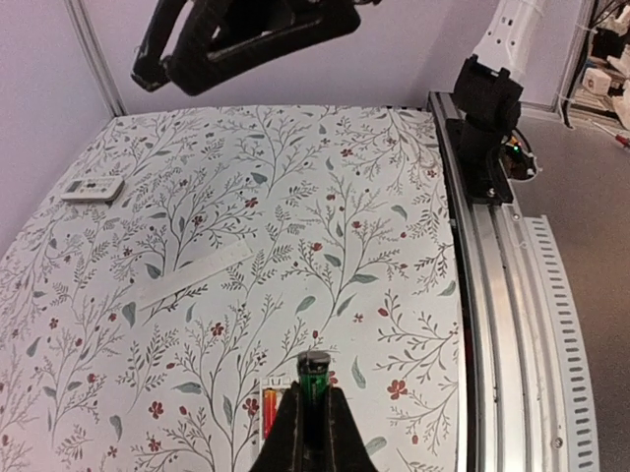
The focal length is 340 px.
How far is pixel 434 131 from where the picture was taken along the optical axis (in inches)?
20.34

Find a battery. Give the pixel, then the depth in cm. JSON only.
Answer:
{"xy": [313, 370], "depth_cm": 9.0}

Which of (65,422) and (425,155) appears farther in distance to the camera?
(425,155)

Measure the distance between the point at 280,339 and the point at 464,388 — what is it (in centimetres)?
18.2

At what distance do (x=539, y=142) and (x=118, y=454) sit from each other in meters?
0.740

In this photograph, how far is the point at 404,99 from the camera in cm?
63.4

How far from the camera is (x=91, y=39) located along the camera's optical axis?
0.563m

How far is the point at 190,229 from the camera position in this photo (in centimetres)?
41.7

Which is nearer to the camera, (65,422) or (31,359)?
(65,422)

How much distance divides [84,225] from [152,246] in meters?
0.156

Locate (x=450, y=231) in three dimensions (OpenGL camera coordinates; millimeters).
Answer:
(165, 0, -380)

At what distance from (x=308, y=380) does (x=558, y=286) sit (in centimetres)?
36.2

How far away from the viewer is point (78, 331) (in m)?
0.326

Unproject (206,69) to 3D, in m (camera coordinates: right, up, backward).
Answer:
(-0.038, 0.059, -0.108)

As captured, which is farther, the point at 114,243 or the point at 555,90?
the point at 555,90

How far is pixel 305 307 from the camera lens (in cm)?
33.3

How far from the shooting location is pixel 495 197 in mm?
396

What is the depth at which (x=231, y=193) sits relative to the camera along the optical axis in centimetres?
45.5
